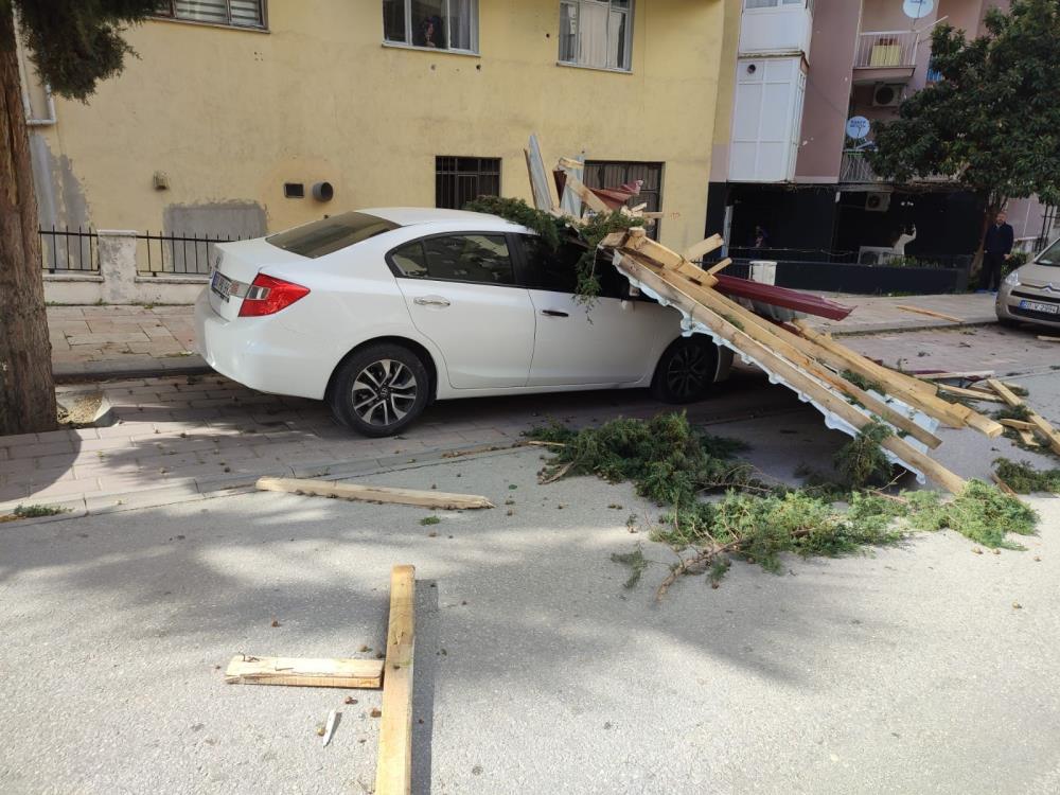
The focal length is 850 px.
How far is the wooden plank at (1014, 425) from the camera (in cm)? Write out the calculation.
Edge pixels: (998, 420), (1034, 427)
Real size ≈ 33.8 cm
Apparent size = √((1034 - 998)² + (427 - 420)²) = 37 px
Depth = focal length × real size / apparent size = 850 × 33.8 / 37 = 776.5 cm
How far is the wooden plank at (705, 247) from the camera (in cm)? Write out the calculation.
Edge pixels: (686, 258), (723, 239)
Real size ≈ 34.2 cm
Apparent size = √((723 - 686)² + (258 - 239)²) = 42 px
Depth = focal length × real size / apparent size = 850 × 34.2 / 42 = 692.1 cm
